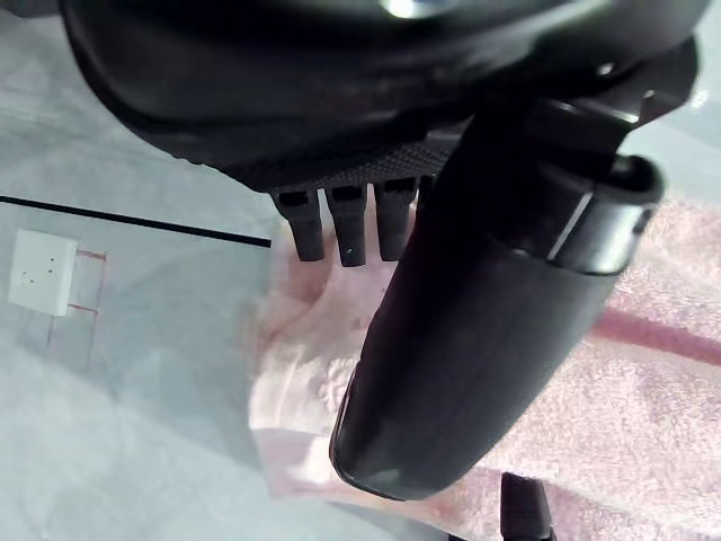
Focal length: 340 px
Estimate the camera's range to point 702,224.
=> Estimated at 221 millimeters.
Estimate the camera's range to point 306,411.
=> Estimated at 197 millimeters.
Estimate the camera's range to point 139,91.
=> Estimated at 51 millimeters.
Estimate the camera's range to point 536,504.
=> Estimated at 160 millimeters.
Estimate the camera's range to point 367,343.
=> Estimated at 65 millimeters.
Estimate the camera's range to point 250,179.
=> Estimated at 79 millimeters.
